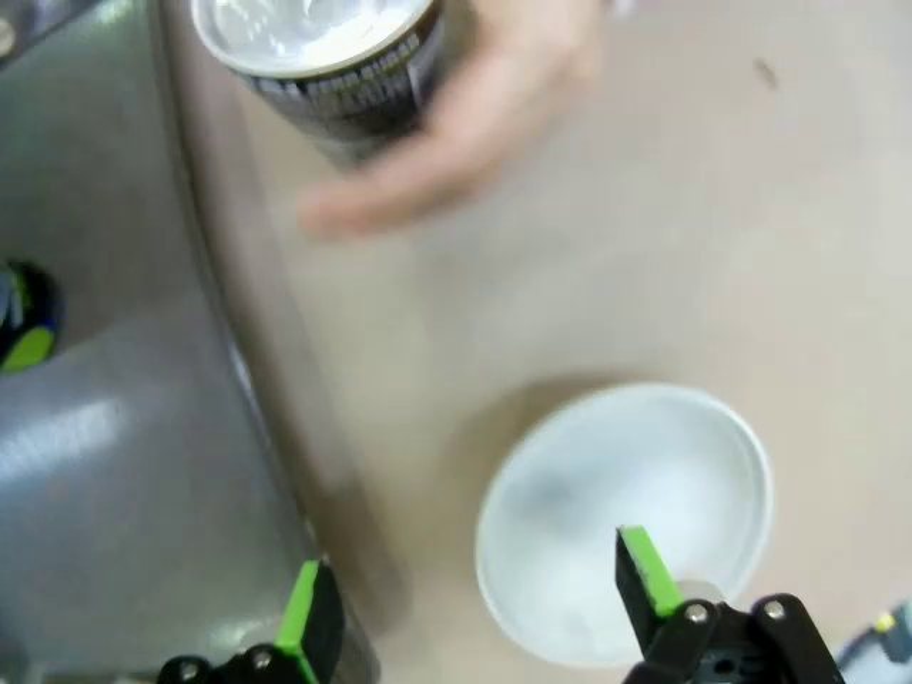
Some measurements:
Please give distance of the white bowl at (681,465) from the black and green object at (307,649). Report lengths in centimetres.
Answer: Roughly 17.3 centimetres in a straight line.
